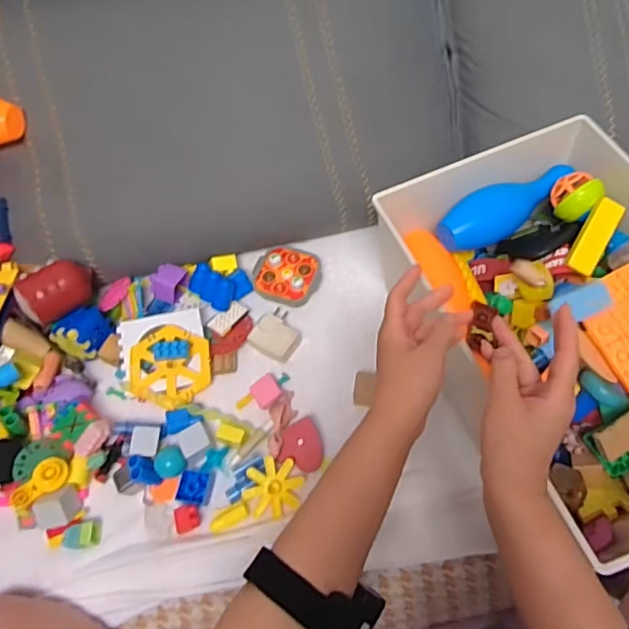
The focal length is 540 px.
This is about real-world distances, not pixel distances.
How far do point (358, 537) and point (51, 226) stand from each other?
52.9 cm

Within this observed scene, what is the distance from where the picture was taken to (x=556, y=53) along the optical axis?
0.674m

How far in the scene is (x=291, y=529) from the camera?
392mm

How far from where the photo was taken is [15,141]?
66.5 centimetres

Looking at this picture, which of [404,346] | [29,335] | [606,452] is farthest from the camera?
[29,335]

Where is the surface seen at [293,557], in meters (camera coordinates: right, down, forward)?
(-0.012, 0.156, 0.377)

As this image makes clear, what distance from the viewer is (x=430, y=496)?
59.1 cm

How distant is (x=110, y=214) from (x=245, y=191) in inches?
6.83

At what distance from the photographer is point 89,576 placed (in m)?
0.615

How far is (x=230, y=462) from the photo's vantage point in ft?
2.048

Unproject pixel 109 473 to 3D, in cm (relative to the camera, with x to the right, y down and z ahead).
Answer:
(-22.5, 17.1, 64.8)

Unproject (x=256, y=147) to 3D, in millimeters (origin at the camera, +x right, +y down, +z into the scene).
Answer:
(-78, -233, 728)

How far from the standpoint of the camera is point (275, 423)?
0.631 meters

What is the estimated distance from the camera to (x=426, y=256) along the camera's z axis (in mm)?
629

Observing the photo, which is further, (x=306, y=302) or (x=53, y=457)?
(x=306, y=302)

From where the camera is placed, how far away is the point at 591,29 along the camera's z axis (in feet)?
2.099

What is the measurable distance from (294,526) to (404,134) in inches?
21.75

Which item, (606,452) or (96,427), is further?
(96,427)

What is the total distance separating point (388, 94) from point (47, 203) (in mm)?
466

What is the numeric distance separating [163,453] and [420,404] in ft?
1.134

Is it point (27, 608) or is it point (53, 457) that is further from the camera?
point (53, 457)

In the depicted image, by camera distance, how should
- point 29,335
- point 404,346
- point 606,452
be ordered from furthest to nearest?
point 29,335 → point 606,452 → point 404,346

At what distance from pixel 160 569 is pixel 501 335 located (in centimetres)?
43.4
